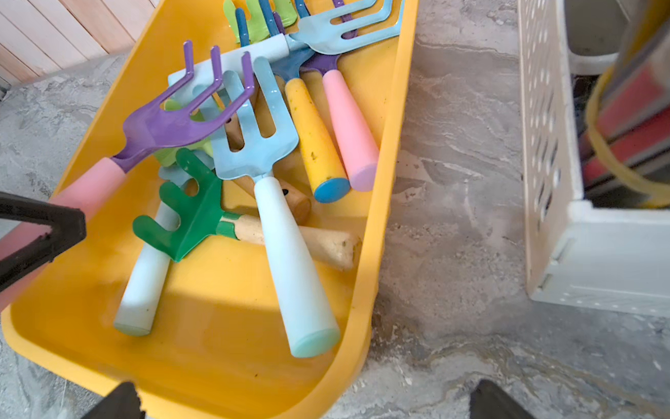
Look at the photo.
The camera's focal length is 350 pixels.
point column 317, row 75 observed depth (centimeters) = 30.1
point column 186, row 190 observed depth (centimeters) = 27.0
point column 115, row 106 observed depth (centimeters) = 27.2
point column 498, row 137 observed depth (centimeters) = 23.0
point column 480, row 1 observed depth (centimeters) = 28.6
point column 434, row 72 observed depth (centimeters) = 26.9
